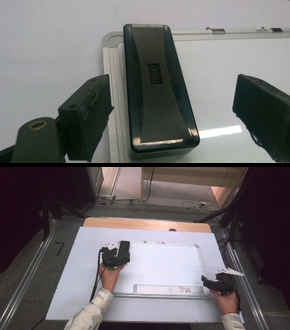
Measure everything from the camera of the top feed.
The whiteboard near column 244, row 59 is how far from the black board eraser near column 157, row 86?
A) 14.1 cm B) 6.6 cm C) 30.1 cm D) 64.2 cm
A
Looking at the picture, what's the actual width of the black board eraser near column 157, row 86?
A) 17.7 cm B) 4.8 cm C) 11.4 cm D) 7.4 cm
B
What distance separates the black board eraser near column 157, row 86 from the camera?
A) 14.2 cm B) 6.9 cm
A
